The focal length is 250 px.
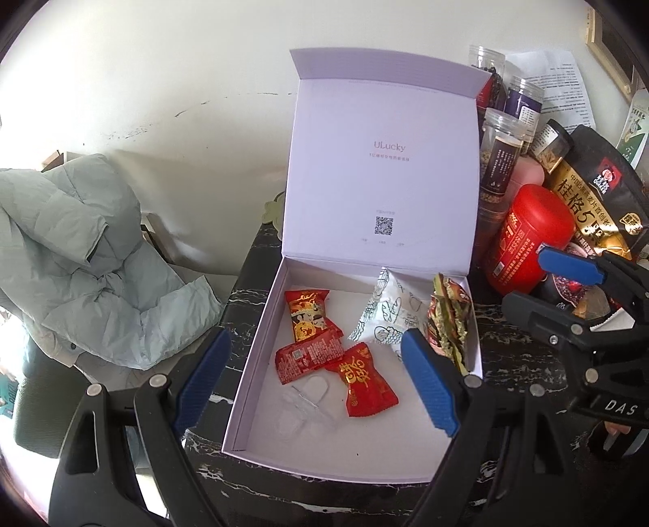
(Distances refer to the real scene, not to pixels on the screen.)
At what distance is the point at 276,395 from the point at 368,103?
0.340 meters

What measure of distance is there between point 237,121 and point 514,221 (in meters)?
0.486

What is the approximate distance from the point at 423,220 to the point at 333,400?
216 millimetres

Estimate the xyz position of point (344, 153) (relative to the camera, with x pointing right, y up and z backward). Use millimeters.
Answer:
(30, 117, -258)

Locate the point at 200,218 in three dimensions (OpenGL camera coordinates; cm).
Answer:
(-31.4, 11.2, -61.5)

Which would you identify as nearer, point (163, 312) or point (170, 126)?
point (170, 126)

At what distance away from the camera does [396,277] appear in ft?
0.917

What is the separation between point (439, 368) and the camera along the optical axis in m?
0.078

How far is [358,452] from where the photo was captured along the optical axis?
19.0cm

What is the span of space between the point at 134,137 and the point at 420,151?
2.052ft

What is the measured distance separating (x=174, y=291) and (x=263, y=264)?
37.9 cm

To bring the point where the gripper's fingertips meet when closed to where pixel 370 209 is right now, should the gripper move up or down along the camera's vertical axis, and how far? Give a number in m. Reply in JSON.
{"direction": "up", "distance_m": 0.090}

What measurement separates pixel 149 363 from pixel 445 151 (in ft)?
2.315

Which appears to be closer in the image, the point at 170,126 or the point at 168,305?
the point at 170,126

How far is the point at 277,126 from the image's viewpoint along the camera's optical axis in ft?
1.328

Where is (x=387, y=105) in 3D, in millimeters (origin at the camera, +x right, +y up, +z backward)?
(82, 178, -240)

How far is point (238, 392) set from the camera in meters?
0.187

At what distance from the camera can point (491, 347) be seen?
9.92 inches

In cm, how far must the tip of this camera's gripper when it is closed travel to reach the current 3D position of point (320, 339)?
13.6

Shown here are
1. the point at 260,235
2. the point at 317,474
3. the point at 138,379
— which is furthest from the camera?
the point at 138,379

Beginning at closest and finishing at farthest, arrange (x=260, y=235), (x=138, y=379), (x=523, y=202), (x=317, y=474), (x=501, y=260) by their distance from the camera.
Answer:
(x=317, y=474), (x=523, y=202), (x=501, y=260), (x=260, y=235), (x=138, y=379)

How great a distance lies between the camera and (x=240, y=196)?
0.541 meters

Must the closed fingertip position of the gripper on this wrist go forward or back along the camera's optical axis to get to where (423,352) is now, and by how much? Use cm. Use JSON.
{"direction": "back", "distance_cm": 4.1}

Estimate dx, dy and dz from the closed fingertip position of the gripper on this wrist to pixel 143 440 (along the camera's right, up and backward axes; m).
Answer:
(-0.046, -0.013, 0.090)

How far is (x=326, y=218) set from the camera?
27.4 cm

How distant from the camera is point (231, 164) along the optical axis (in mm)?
481

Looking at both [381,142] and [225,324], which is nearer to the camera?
[381,142]
